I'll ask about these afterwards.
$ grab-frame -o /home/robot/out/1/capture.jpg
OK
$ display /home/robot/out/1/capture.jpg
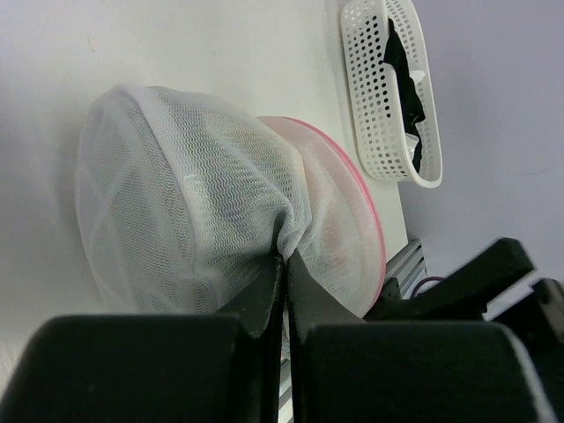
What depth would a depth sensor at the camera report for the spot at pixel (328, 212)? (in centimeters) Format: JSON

{"estimate_cm": 15}

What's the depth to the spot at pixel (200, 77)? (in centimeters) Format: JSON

{"estimate_cm": 31}

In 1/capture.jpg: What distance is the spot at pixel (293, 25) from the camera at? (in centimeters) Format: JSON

{"estimate_cm": 46}

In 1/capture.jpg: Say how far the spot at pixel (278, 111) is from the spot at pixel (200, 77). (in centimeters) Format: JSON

{"estimate_cm": 11}

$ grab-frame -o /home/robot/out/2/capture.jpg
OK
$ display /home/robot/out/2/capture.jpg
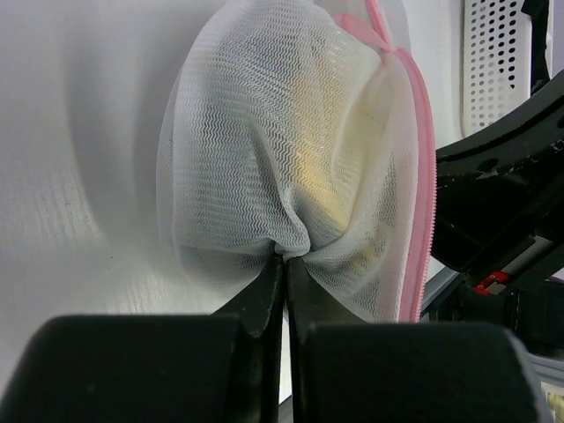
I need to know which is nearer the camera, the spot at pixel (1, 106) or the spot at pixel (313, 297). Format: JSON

{"estimate": "spot at pixel (313, 297)"}

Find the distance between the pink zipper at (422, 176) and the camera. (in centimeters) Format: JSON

{"estimate_cm": 13}

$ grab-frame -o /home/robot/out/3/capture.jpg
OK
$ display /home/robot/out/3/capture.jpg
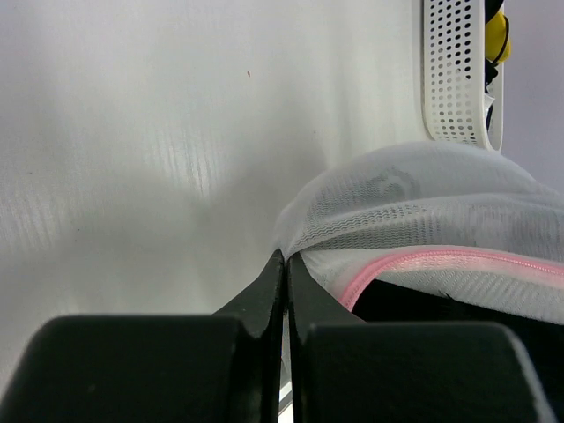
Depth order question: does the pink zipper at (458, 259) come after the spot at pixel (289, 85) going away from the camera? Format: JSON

{"estimate": false}

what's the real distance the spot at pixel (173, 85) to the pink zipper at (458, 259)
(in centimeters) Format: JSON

{"estimate_cm": 16}

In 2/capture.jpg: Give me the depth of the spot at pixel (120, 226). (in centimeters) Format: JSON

{"estimate_cm": 15}

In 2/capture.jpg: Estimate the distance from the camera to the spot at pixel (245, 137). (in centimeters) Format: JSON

{"estimate_cm": 13}

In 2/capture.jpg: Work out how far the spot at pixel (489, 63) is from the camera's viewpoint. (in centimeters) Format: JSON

{"estimate_cm": 46}

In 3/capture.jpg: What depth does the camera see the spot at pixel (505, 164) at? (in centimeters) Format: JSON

{"estimate_cm": 15}

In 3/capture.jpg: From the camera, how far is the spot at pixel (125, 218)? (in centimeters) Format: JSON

{"estimate_cm": 16}

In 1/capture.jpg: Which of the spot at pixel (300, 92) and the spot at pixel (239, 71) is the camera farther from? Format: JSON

{"estimate": "spot at pixel (300, 92)"}

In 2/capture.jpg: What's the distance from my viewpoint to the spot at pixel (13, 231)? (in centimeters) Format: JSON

{"estimate_cm": 13}

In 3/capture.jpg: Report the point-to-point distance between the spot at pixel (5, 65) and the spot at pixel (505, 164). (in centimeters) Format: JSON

{"estimate_cm": 21}

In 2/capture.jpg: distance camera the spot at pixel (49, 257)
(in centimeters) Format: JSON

{"estimate_cm": 13}

